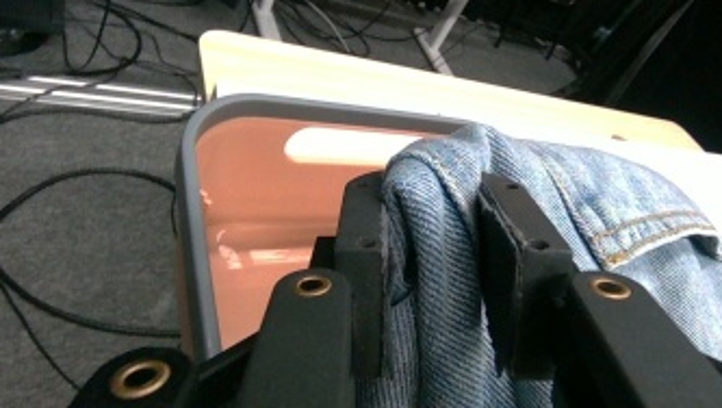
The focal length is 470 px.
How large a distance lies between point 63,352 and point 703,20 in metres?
1.961

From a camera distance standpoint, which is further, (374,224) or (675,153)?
(675,153)

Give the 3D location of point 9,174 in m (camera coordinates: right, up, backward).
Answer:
(-0.704, 0.060, -0.978)

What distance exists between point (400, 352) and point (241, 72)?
345 millimetres

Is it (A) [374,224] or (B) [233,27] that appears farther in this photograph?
(B) [233,27]

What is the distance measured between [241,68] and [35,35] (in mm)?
1072

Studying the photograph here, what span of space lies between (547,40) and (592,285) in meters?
2.967

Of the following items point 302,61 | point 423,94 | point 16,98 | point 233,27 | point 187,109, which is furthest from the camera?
point 233,27

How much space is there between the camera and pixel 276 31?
1587 millimetres

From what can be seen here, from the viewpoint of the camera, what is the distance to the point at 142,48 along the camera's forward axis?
4.358 feet

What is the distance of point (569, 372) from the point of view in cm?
7.1

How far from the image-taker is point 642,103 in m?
1.614

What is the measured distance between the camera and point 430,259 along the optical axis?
0.297 ft

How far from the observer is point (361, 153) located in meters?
0.259

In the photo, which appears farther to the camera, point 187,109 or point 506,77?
point 506,77

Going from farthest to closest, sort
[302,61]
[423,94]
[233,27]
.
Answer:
1. [233,27]
2. [423,94]
3. [302,61]

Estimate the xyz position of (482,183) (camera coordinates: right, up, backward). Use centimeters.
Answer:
(2.7, 0.5, -10.1)

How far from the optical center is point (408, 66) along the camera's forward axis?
186.6cm

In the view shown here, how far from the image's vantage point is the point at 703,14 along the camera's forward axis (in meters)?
1.463

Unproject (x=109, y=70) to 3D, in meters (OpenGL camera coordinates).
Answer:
(-0.644, 0.344, -1.225)

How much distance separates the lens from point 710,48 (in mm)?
1444

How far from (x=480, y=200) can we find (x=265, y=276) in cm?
19.2

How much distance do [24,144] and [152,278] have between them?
413 mm
